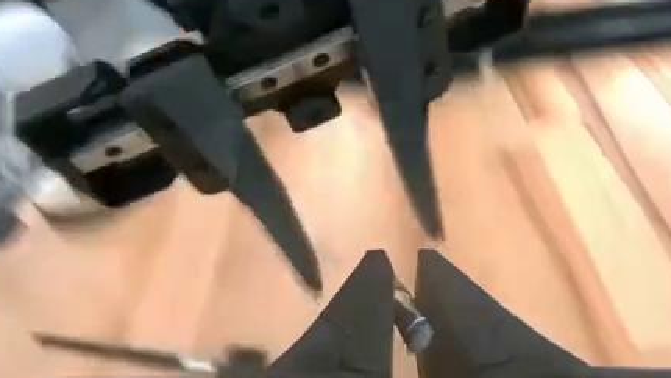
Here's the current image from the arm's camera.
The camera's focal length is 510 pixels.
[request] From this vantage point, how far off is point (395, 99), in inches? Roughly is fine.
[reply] 6
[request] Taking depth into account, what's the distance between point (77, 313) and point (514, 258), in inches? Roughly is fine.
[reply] 11
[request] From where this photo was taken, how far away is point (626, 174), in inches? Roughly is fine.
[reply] 13
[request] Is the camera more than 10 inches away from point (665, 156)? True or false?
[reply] true
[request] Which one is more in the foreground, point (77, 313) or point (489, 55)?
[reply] point (77, 313)
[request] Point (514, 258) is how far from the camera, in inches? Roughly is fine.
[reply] 12
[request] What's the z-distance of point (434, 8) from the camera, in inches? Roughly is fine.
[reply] 6
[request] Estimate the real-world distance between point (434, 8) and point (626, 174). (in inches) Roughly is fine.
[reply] 10
